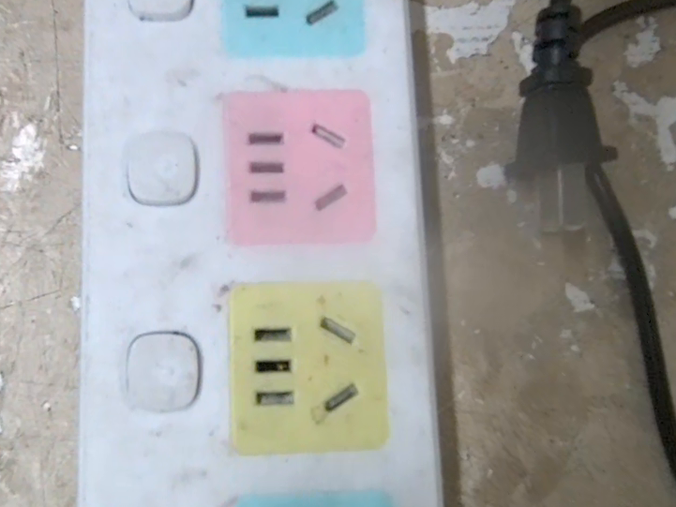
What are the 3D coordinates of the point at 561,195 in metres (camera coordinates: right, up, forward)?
(0.054, 0.013, 0.167)

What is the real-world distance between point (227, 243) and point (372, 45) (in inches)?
2.20

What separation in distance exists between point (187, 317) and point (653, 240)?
0.438 feet

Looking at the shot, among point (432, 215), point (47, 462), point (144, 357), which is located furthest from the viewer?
point (432, 215)

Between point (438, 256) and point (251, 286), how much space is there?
0.062 m

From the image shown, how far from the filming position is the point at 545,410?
177 millimetres

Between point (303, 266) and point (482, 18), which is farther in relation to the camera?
point (482, 18)

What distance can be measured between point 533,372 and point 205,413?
92 millimetres

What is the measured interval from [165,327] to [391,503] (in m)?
0.059

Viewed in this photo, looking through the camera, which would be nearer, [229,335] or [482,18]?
[229,335]

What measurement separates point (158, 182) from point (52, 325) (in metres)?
0.051

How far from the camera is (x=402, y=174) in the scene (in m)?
0.148

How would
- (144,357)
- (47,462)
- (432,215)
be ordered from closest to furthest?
(144,357) < (47,462) < (432,215)

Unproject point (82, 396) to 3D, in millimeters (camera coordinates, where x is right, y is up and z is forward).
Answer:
(-55, -29, 128)

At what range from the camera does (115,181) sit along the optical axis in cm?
13.6

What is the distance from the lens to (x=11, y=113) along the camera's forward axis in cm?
16.3

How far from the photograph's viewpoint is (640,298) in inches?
7.22

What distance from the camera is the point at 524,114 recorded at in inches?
6.93

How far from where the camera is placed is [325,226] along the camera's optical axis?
0.143 meters

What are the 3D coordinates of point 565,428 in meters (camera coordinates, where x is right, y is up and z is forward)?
(0.059, -0.043, 0.177)

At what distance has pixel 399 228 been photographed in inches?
5.74

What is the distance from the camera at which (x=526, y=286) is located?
18.2cm
